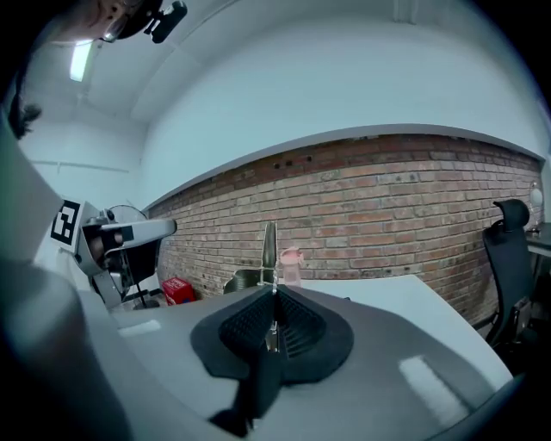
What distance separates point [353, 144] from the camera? Roughly 58.2 centimeters
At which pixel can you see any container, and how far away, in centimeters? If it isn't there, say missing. [291, 266], 52.2 centimeters
